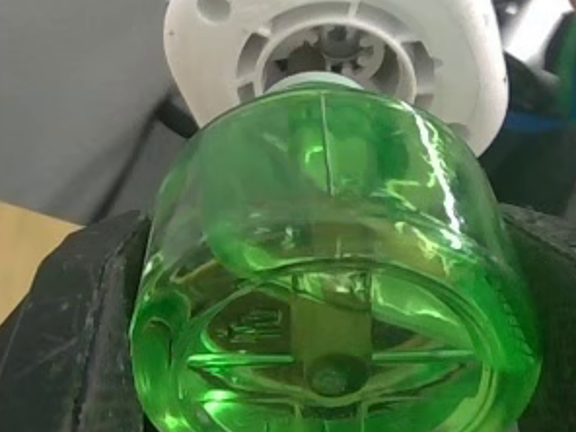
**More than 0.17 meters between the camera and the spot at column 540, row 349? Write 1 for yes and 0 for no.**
0

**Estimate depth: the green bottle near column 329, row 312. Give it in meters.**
0.080 meters.

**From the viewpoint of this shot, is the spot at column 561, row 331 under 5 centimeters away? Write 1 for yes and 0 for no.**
0

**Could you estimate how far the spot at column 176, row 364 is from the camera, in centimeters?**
8.3 centimeters.

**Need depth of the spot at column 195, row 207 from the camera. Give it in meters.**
0.086 meters.

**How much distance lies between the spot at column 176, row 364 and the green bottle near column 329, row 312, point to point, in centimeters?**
1.8 centimeters.

